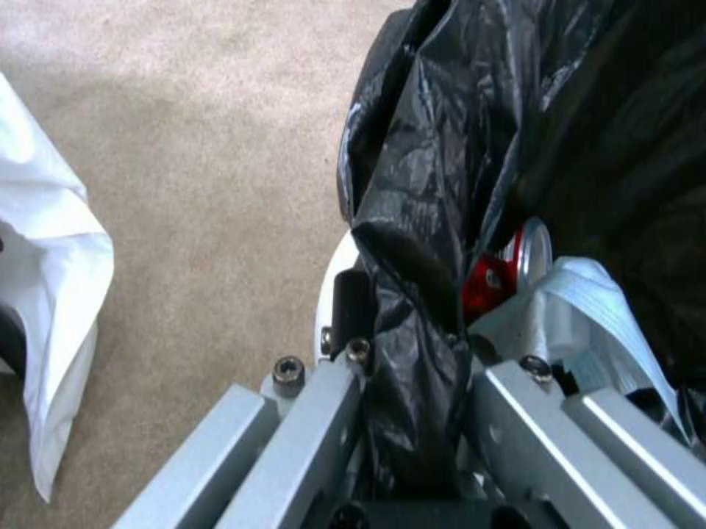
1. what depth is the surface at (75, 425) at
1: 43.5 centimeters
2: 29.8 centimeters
1: 43.5 centimeters
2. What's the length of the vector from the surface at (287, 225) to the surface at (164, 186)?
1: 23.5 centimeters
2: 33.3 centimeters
1: 23.5 centimeters
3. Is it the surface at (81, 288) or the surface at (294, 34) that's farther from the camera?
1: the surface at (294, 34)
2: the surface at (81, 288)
1: the surface at (294, 34)
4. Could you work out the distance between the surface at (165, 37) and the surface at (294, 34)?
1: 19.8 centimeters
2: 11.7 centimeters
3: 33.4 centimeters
3: 33.4 centimeters
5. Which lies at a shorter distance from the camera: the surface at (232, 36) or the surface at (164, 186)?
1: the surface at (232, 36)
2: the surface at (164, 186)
2: the surface at (164, 186)
